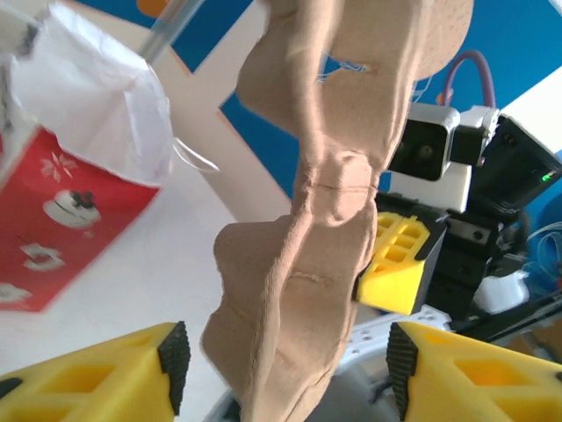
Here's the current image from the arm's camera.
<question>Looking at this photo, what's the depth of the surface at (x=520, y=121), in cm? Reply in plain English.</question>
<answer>65 centimetres from the camera.</answer>
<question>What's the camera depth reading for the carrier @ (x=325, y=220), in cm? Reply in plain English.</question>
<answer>Approximately 12 centimetres.</answer>
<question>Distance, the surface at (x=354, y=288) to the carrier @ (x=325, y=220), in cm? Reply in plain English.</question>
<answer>approx 7 centimetres</answer>
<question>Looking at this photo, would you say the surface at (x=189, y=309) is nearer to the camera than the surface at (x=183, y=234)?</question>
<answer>Yes.</answer>
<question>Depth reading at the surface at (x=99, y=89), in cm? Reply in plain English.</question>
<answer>That's 41 centimetres.</answer>
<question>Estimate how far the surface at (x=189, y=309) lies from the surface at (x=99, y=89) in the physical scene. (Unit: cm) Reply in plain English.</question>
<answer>About 36 centimetres, straight-line.</answer>
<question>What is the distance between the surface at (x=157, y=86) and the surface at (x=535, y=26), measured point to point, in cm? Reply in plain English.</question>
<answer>I'd say 65 centimetres.</answer>
